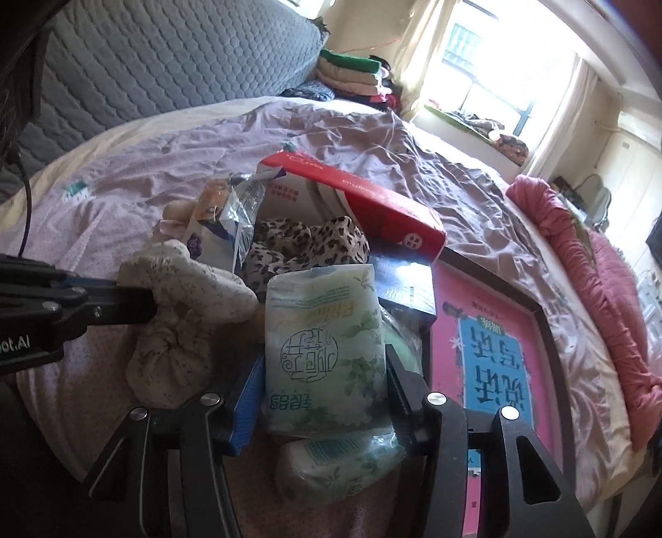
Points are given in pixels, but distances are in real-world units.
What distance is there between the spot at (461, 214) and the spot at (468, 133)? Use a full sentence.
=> Between the spot at (461, 214) and the spot at (468, 133), the distance is 104.0 in.
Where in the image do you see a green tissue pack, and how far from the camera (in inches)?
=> (327, 339), 4.1 in
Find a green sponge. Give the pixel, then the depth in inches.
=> No green sponge in view, so I can't say.
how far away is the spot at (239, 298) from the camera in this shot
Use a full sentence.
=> The distance between the camera and the spot at (239, 298) comes out to 4.6 in.
